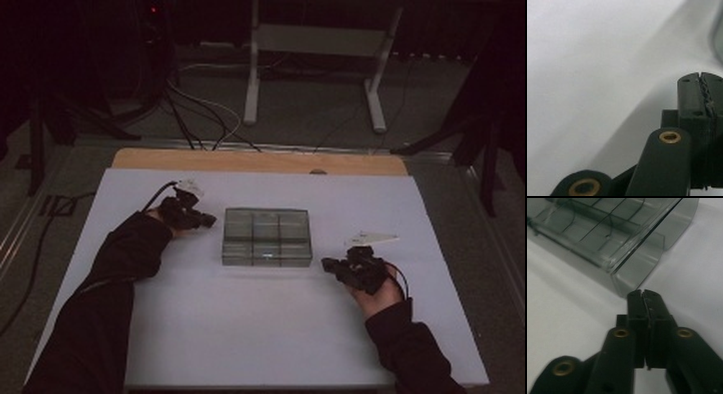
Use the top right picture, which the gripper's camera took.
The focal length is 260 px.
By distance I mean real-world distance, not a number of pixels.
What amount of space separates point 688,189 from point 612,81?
0.073 meters

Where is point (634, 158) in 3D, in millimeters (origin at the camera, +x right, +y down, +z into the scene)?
(5, 25, 111)

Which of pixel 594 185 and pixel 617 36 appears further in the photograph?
pixel 617 36

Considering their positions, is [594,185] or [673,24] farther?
[673,24]

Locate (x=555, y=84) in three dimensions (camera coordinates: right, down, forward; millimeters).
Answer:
(-30, -6, 125)

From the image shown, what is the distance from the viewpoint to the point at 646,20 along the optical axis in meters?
0.135

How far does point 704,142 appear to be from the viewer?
0.076 metres

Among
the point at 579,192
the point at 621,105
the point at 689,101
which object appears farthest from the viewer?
the point at 621,105

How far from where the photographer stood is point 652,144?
70 millimetres

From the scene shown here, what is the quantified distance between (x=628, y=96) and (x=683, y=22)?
0.167 feet

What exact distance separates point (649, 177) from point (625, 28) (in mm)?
93

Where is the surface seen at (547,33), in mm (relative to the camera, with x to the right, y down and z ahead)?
(-37, -32, 135)

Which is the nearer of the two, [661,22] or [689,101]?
[689,101]

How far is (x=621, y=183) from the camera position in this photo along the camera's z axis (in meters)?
0.066

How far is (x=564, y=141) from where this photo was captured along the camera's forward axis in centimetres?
11.5

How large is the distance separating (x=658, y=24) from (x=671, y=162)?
3.57 inches

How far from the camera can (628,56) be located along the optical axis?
128mm

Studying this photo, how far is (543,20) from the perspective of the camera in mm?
138

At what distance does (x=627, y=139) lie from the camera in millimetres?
114

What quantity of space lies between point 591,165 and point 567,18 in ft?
0.243

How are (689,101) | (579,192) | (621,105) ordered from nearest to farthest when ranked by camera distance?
(579,192) → (689,101) → (621,105)

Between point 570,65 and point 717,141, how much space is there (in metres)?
0.080

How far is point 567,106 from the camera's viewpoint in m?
0.121
